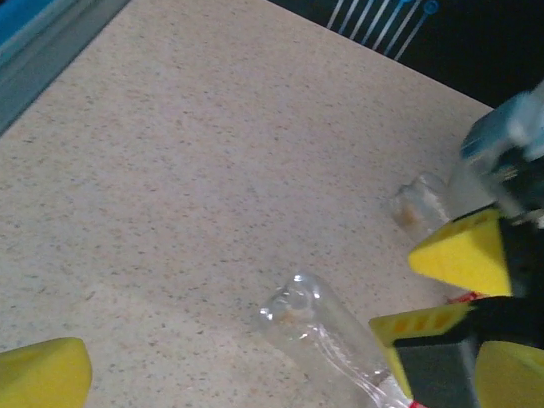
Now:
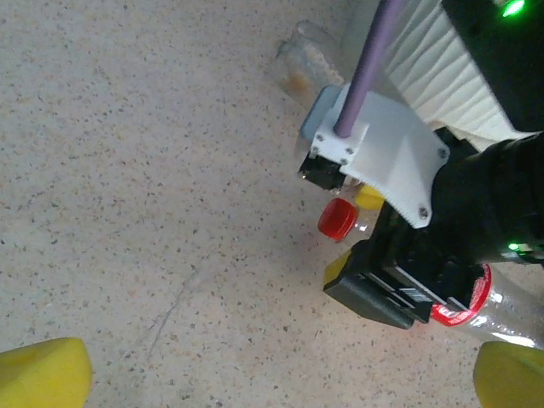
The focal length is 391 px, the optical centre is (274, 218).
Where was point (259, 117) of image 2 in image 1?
[373, 244]
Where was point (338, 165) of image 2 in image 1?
moved
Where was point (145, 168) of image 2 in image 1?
[277, 278]
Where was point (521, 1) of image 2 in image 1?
moved
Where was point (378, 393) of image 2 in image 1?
out of view
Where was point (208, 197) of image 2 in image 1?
[325, 312]
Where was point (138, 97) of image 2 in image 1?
[278, 215]
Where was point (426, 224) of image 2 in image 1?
moved
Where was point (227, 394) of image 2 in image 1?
out of view
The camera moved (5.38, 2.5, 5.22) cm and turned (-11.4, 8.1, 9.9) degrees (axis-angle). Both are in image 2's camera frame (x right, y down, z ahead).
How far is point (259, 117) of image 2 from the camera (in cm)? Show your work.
Match in image 1: (373, 244)
Lens distortion: small
With the camera's turn undone = (373, 244) rotated by (11.4, -8.1, -9.9) degrees = (313, 154)
Parallax in x = 313 - 259 = 54 px
Pixels from centre = 313 - 274 = 39 px
Depth = (focal length × move right - pixels from centre × move ahead) / parallax = (391 × 5.38 - 39 × 5.22) / 54 = (2103.58 - 203.58) / 54 = 1900 / 54 = 35.2 cm
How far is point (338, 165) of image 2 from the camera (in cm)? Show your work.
Match in image 1: it moved, so can't triangulate
Estimated depth ≈ 19.2 cm
